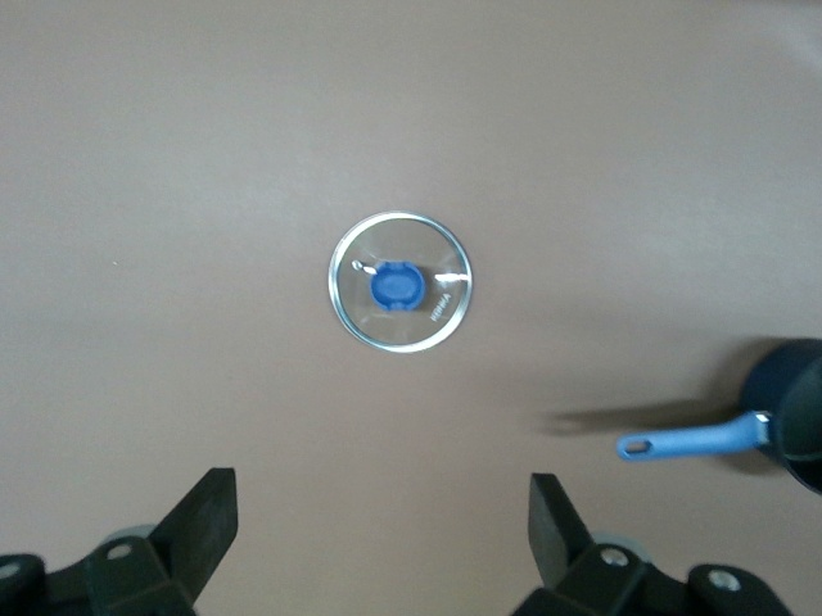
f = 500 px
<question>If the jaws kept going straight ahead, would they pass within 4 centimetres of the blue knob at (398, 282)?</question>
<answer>no</answer>
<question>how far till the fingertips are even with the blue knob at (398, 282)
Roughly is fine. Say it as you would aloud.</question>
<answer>forty centimetres</answer>
